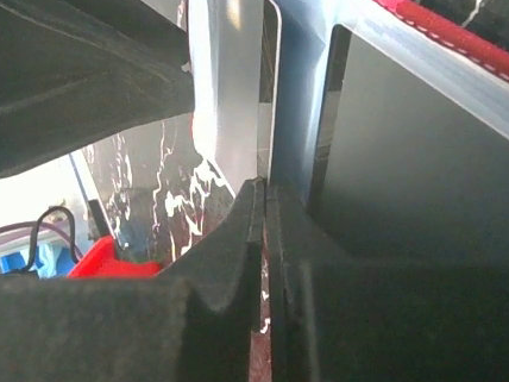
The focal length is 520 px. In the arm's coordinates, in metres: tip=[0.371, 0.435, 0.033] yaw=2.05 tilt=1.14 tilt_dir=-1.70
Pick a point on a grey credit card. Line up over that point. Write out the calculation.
Grey credit card: pixel (432, 191)
Going straight down, the gripper lands at: (304, 178)
Offset right in the image ≈ 0.055 m
Offset up in the image ≈ 0.021 m, after correcting for the viewing angle (in raw pixels, the point is below the landing spot)
Image right, in the arm's axes = (cos(yaw), sin(yaw)) = (cos(2.05), sin(2.05)) = (-0.461, 0.887)
Image up, in the arm's axes = (-sin(yaw), cos(yaw)) = (-0.887, -0.461)
Move = offset right * image right + offset up * image up = 0.055 * (-0.461, 0.887) + 0.021 * (-0.887, -0.461) = (-0.044, 0.039) m
New position = tip + move = (0.371, 0.435) + (-0.044, 0.039) = (0.327, 0.474) m
Distance to move = sqrt((-0.044)^2 + 0.039^2) = 0.059 m
Lined up already (within 0.02 m)? 0.059 >= 0.02, so no
